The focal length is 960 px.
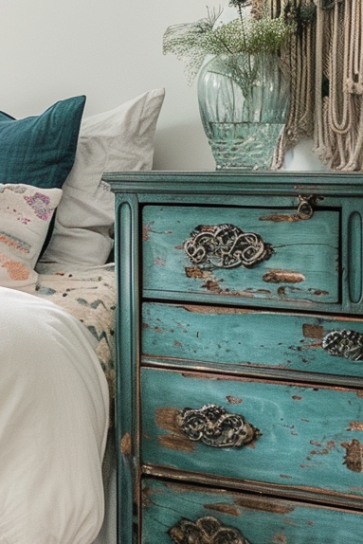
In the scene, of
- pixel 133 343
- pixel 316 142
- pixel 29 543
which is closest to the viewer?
pixel 29 543

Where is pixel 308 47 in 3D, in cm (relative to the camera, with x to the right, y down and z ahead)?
(29, -51, 216)

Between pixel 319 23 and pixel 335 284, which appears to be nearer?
pixel 335 284

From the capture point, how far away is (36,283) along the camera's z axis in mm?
2011

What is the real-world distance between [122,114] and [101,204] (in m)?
0.22

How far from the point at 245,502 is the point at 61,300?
0.53 meters

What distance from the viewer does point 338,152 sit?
2155 millimetres

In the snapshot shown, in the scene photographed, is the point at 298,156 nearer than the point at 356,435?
No

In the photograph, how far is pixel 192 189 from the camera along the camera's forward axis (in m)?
1.73

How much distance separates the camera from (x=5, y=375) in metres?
1.58

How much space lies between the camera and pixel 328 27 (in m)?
2.14

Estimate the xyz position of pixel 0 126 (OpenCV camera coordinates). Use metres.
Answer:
(-0.42, -0.34, 2.25)

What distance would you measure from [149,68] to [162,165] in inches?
9.7

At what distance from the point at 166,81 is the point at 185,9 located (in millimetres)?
183

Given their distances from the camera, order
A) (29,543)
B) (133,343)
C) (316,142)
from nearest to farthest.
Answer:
(29,543) < (133,343) < (316,142)

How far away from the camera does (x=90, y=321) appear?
1.89m

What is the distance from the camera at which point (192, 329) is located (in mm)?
1765

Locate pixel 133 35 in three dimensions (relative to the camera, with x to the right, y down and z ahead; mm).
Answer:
(-122, -599, 2419)

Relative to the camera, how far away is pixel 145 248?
1807mm

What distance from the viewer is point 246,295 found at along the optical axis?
1.71 meters

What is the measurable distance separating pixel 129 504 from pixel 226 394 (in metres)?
0.31

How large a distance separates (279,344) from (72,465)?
0.40m

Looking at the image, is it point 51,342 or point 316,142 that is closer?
point 51,342
